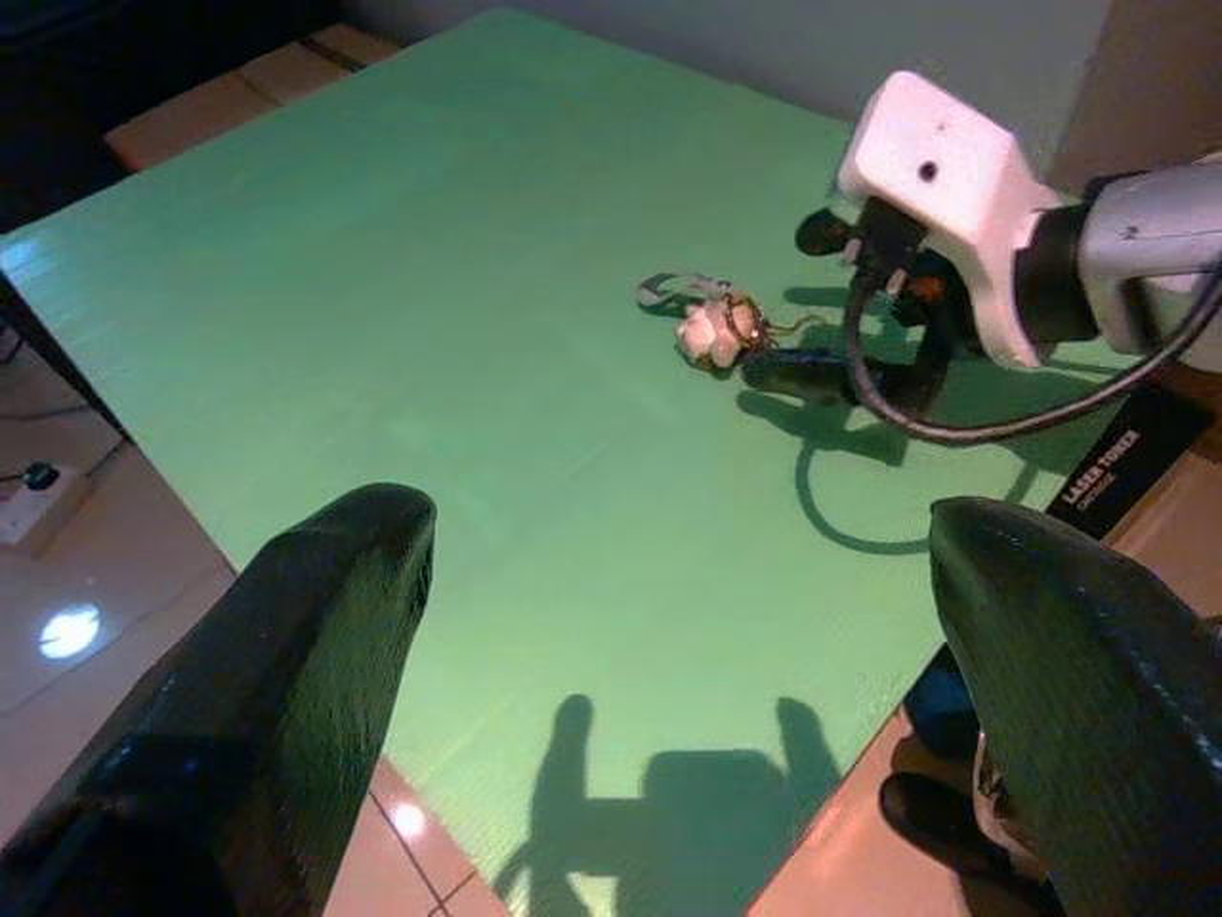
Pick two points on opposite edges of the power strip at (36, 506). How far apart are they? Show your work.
True size ≈ 7.9 cm
Opposite edges: (17, 490), (62, 529)
Size in pixels = √((62 − 17)² + (529 − 490)²) = 60 px
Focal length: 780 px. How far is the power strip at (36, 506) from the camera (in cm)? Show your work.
Distance = focal length × true size / size in pixels = 780 × 7.9 / 60 = 102.7 cm
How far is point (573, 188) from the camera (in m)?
0.501
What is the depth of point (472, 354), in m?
0.411
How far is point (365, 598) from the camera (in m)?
0.078
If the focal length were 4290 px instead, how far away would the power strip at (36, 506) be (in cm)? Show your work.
Distance = focal length × true size / size in pixels = 4290 × 7.9 / 60 = 564.9 cm
